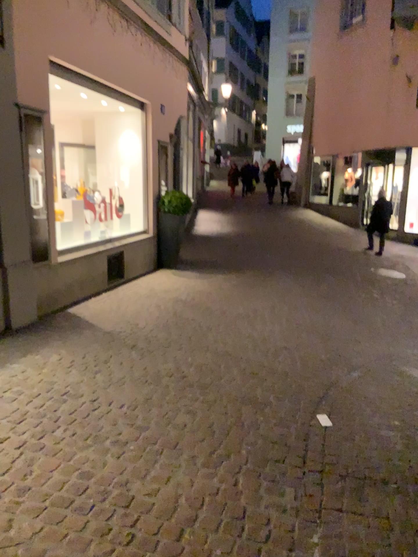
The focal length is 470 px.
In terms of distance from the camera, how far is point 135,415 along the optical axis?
115 inches

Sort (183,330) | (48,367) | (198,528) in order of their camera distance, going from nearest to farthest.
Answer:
(198,528)
(48,367)
(183,330)

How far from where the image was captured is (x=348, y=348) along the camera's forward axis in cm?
497

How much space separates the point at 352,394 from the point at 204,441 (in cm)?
153

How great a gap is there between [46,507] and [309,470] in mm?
1322

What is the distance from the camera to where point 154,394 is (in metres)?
3.28

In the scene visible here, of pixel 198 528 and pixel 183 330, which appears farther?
pixel 183 330

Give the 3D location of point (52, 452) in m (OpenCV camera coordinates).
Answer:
(-0.81, 0.94, 2.42)

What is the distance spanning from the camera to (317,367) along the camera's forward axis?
4.25 meters

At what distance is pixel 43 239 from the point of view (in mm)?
4699

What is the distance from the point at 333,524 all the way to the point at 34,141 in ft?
13.4

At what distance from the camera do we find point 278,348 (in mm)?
4695

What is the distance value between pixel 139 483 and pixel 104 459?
0.27 m

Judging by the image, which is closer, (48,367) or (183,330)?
(48,367)

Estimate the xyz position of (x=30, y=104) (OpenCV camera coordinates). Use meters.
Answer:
(-1.69, -1.60, 4.44)

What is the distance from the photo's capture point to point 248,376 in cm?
383

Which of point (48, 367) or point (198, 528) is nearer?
point (198, 528)

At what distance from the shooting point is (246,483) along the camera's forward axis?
2307 mm

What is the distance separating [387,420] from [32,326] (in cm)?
321

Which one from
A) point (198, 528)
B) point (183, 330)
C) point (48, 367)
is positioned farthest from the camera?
point (183, 330)

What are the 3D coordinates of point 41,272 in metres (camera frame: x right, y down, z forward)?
(-1.66, 0.00, 4.62)

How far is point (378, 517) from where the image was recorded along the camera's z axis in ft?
6.91

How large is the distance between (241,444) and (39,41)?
422 cm
